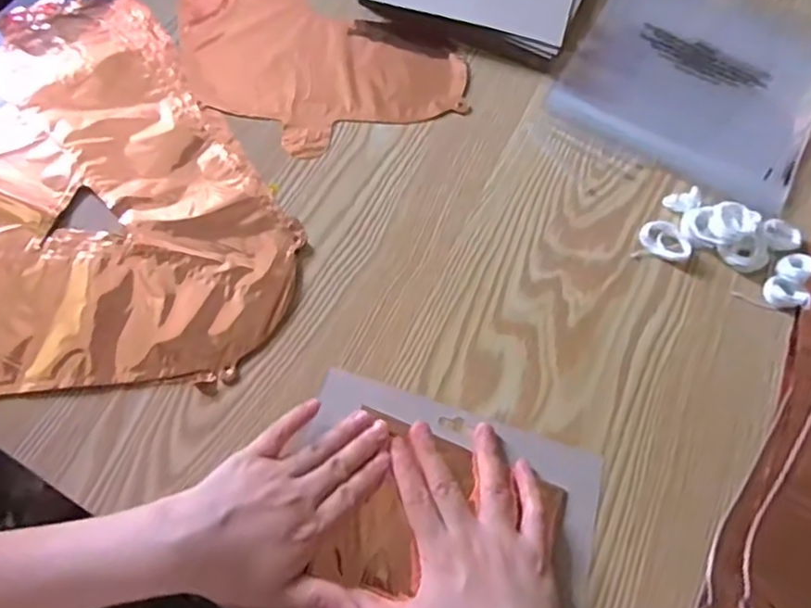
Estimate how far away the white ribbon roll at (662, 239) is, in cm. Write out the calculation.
Edges: (639, 229), (693, 252)
Actual size ≈ 4.4 cm
Size in the image = √((693 - 639)² + (252 - 229)²) = 59 px
Focal length ≈ 640 px
Distance from the camera = focal length · actual size / size in the image = 640 · 4.4 / 59 = 47.7 cm
